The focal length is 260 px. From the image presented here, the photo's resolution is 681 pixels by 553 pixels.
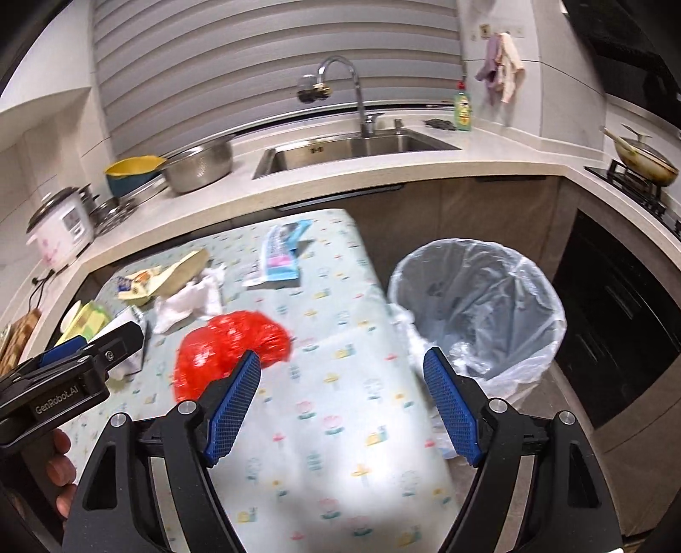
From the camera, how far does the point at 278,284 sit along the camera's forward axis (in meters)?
0.371

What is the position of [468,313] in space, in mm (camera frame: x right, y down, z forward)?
(245, 53, 470)

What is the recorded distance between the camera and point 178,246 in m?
0.538

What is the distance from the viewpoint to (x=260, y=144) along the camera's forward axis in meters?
0.909

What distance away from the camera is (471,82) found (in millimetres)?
825

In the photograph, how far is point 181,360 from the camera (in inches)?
8.20

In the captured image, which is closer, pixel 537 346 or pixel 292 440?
pixel 292 440

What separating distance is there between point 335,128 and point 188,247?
0.748 meters

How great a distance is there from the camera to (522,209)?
65.9 centimetres

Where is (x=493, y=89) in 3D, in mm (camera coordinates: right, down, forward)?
(578, -755, 672)

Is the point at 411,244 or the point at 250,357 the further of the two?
the point at 411,244

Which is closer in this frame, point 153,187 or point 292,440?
point 292,440

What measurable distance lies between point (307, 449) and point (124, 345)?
16.7cm

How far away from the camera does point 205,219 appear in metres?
0.512

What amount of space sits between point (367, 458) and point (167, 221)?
601mm

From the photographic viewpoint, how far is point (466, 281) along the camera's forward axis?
428 mm

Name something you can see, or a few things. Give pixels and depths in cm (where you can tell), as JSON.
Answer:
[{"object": "clear liner", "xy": [477, 306]}, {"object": "pan", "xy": [647, 159]}, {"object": "crumpled red plastic bag", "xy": [229, 349], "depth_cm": 22.7}]

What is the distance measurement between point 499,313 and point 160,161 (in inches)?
49.02
